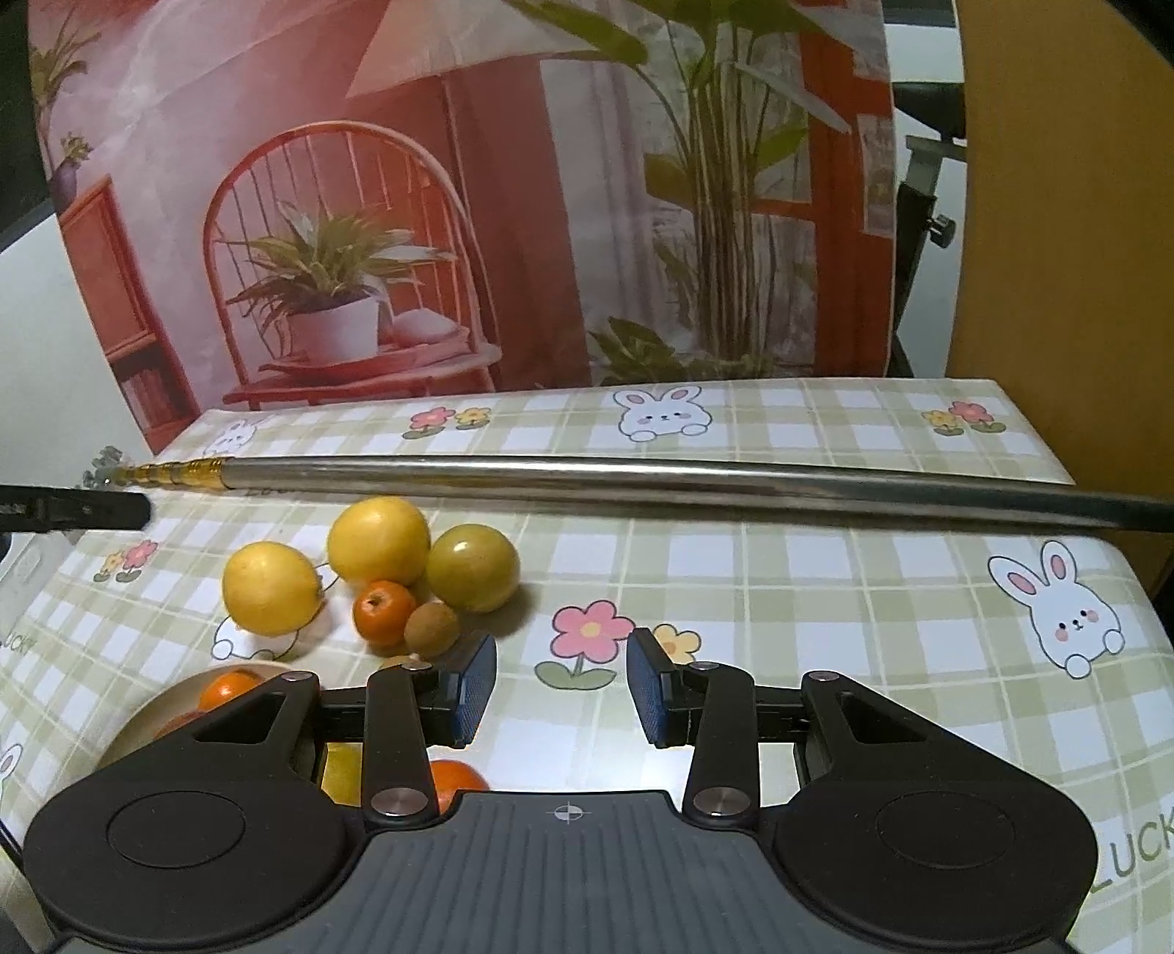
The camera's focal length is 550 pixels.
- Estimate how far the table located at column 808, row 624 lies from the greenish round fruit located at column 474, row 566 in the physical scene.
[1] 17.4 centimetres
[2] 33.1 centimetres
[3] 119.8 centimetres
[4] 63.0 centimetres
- 1
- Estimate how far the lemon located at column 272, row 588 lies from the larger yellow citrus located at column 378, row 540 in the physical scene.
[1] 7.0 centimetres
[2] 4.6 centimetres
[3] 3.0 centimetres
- 1
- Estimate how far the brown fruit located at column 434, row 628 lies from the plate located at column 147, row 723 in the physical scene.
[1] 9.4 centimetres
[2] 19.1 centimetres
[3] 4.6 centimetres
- 2
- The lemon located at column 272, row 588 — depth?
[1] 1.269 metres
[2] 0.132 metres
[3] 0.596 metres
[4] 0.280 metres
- 4
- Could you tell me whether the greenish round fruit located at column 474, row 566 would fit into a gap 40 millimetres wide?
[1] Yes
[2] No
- 2
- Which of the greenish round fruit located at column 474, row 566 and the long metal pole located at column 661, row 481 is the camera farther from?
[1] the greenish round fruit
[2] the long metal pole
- 2
